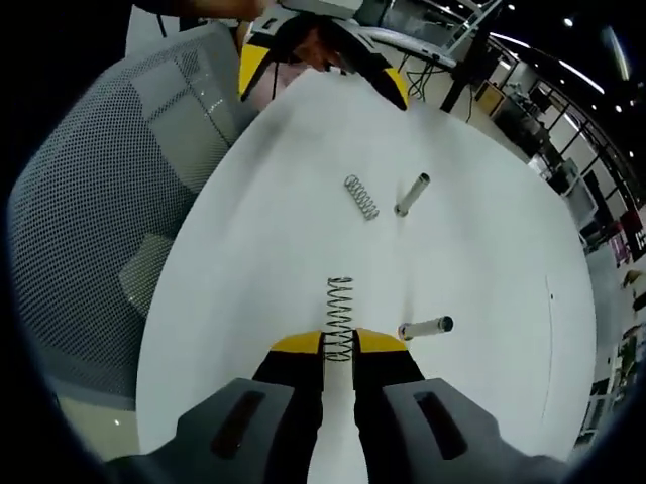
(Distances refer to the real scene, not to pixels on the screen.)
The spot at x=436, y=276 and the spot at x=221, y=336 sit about 208 mm from each other.
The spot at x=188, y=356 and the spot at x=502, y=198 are 516 mm apart.
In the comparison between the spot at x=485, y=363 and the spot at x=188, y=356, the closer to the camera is the spot at x=188, y=356.
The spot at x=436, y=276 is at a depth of 202 mm.
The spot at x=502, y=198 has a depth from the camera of 316 mm.
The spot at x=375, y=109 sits 353 mm from the camera.
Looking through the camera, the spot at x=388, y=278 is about 190 mm away.
